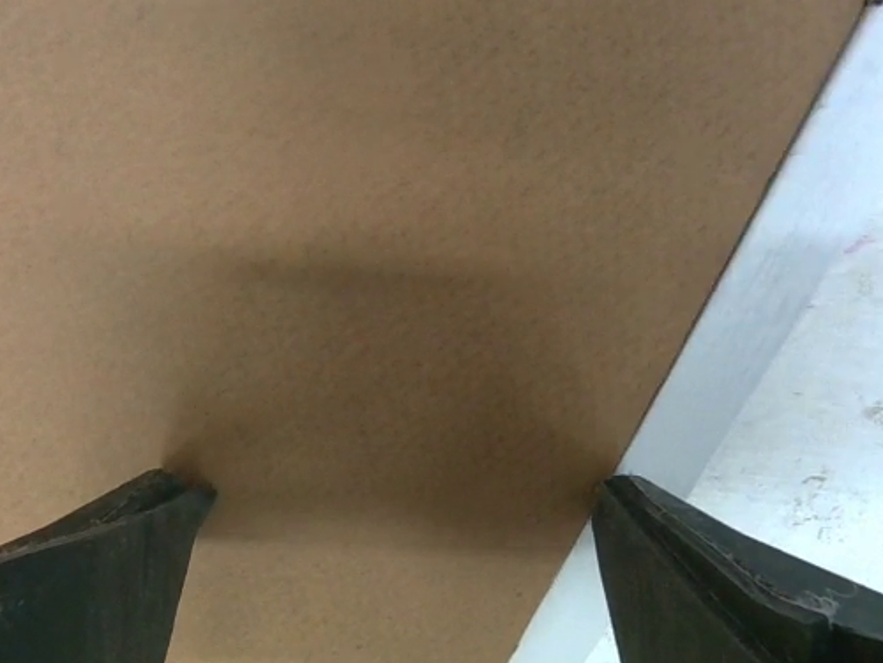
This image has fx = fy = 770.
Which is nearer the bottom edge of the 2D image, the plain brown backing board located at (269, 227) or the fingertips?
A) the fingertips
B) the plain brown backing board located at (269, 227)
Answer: A) the fingertips
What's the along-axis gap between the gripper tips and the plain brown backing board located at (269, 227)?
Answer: 0.021 m.
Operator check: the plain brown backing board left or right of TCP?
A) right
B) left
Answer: B) left
